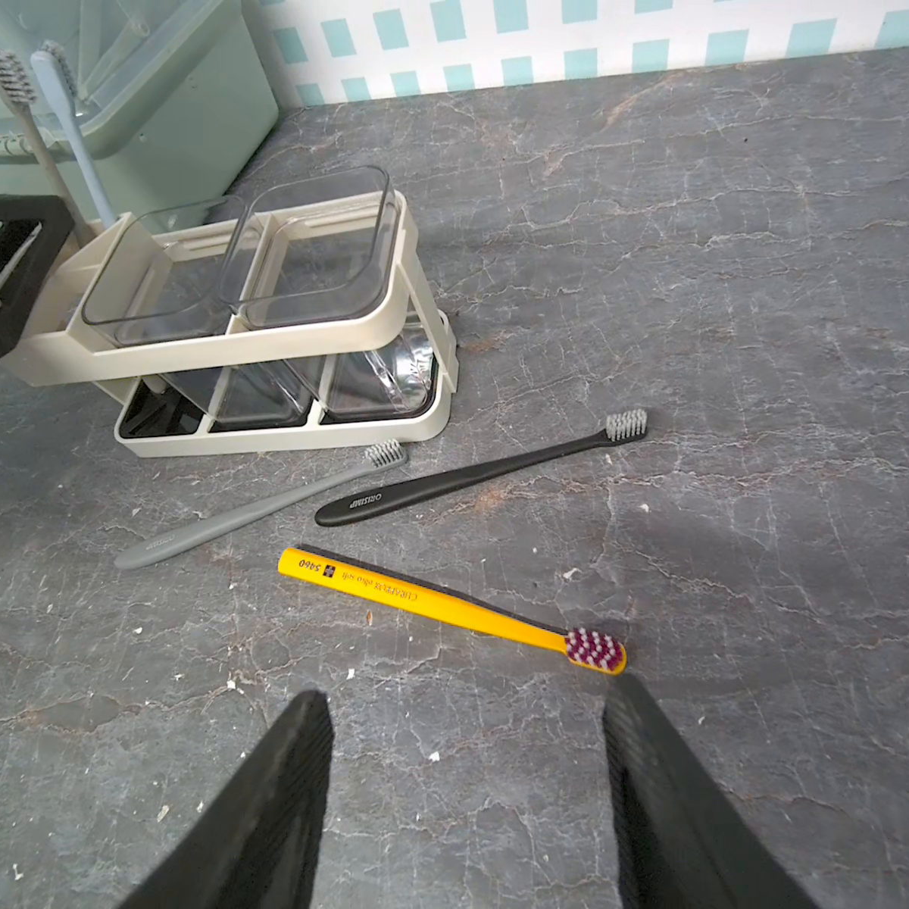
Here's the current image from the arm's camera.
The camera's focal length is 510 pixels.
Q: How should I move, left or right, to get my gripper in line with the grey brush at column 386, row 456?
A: For the grey brush at column 386, row 456, it's left.
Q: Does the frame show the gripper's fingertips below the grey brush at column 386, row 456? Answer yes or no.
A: Yes.
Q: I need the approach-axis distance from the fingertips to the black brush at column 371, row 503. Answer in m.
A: Roughly 0.174 metres ahead of the tips.
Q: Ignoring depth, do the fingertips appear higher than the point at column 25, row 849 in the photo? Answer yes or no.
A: Yes.
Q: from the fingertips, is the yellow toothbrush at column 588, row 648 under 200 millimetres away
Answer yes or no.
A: yes
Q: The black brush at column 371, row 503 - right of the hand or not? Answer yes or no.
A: no
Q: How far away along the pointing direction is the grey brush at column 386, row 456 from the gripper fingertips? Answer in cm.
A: Around 19.4 centimetres to go.
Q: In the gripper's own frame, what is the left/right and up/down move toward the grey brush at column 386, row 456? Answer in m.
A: It's 0.043 metres left and 0.050 metres down.
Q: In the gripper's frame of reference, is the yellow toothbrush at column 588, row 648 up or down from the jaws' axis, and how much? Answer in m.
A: The gripper should go 0.078 metres down.
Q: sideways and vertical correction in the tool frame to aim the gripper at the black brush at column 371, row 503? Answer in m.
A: You'd move 0.049 metres left and 0.067 metres down.
